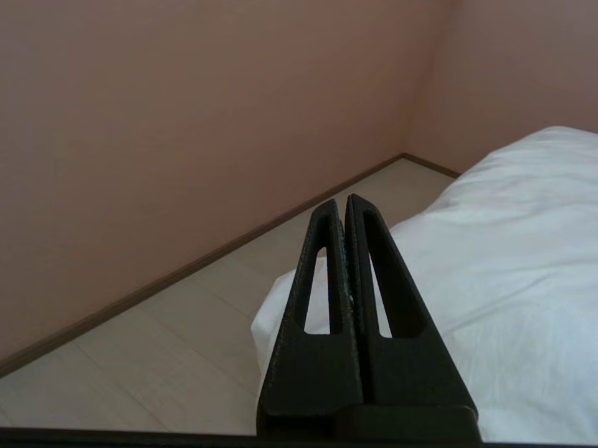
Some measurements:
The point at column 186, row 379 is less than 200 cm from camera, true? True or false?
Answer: True.
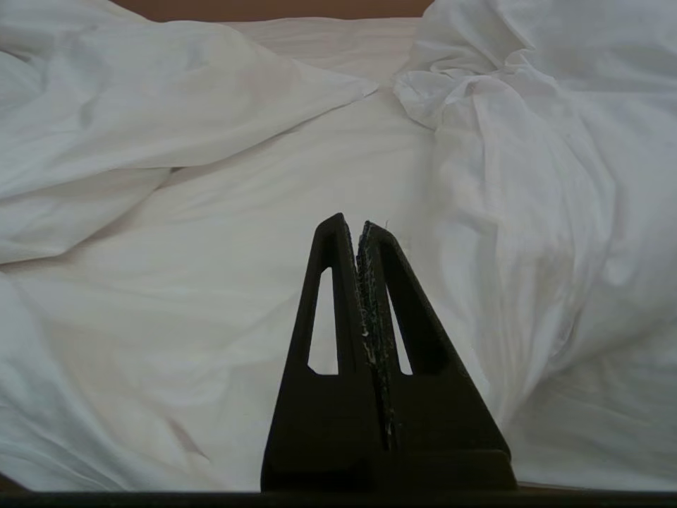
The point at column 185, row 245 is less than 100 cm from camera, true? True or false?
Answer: True.
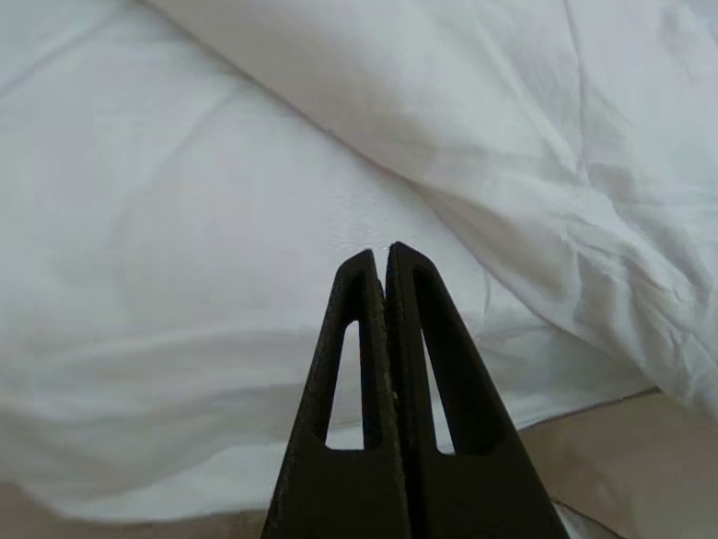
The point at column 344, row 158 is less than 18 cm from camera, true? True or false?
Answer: False.
